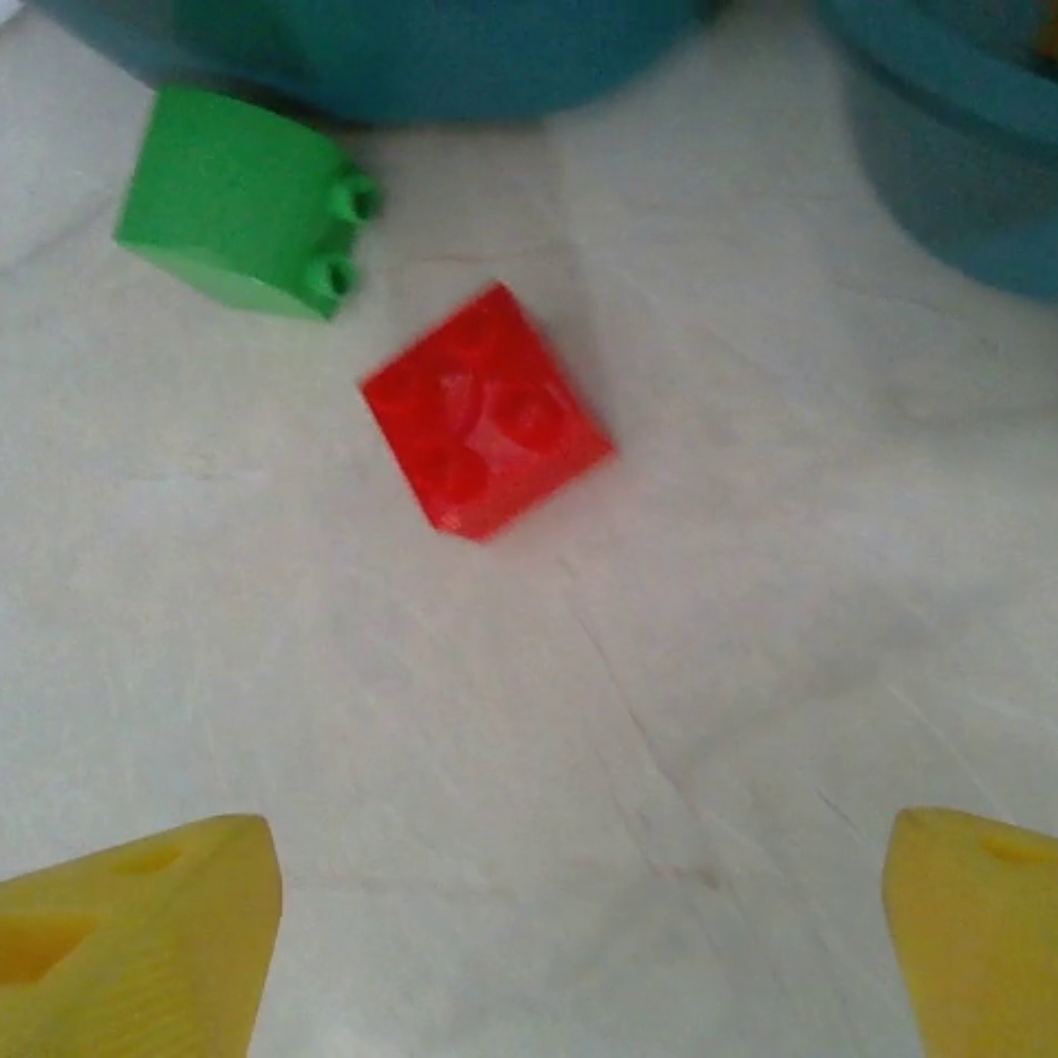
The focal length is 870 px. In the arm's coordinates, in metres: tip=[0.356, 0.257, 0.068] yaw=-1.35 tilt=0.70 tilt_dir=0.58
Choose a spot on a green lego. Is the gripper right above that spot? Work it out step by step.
Green lego: at (250, 208)
Going straight down, the gripper lands at: (671, 799)
Offset right in the image ≈ -0.070 m
Offset up in the image ≈ 0.106 m
Image right, in the arm's axes = (cos(yaw), sin(yaw)) = (cos(-1.35), sin(-1.35)) = (0.219, -0.976)
Image up, in the arm's axes = (-sin(yaw), cos(yaw)) = (0.976, 0.219)
Move = offset right * image right + offset up * image up = -0.070 * (0.219, -0.976) + 0.106 * (0.976, 0.219) = (0.088, 0.092) m
New position = tip + move = (0.356, 0.257) + (0.088, 0.092) = (0.444, 0.349) m
Length of the move = sqrt(0.088^2 + 0.092^2) = 0.127 m
Lined up (within 0.02 m)? 0.127 >= 0.02, so no
